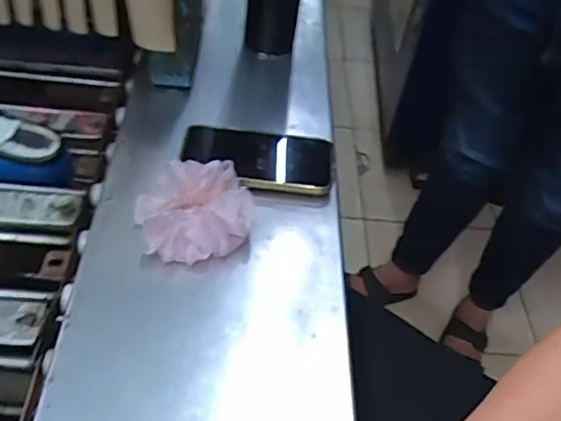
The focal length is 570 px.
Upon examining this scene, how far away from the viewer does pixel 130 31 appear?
617mm

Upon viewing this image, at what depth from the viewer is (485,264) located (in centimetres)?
120.7

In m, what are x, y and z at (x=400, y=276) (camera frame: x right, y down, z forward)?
(0.290, 0.160, 1.375)

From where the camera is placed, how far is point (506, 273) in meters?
1.213

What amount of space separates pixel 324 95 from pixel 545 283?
1.170m

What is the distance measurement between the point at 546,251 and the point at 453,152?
0.301 metres

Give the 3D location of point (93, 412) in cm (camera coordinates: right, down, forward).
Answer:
(-14.1, 15.3, 43.2)

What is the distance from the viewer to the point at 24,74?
0.760 metres

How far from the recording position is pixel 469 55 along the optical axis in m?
0.837

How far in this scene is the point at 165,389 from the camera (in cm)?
45.2

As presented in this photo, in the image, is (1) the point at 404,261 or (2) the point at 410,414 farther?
(1) the point at 404,261

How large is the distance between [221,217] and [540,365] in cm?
29.4

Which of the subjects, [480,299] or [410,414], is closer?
[410,414]

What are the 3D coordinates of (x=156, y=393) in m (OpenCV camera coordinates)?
(-0.097, 0.144, 0.449)

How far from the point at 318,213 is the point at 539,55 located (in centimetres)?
45.2

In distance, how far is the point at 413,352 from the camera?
21.25 inches

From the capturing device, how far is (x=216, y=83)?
0.805 meters

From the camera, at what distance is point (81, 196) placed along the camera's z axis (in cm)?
61.3

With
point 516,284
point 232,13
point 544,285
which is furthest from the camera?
point 544,285

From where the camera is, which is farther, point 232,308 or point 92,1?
point 92,1

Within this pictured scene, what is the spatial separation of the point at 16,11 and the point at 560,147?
747 millimetres

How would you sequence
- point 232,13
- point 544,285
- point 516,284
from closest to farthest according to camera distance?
point 232,13 < point 516,284 < point 544,285

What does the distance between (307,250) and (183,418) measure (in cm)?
19.7
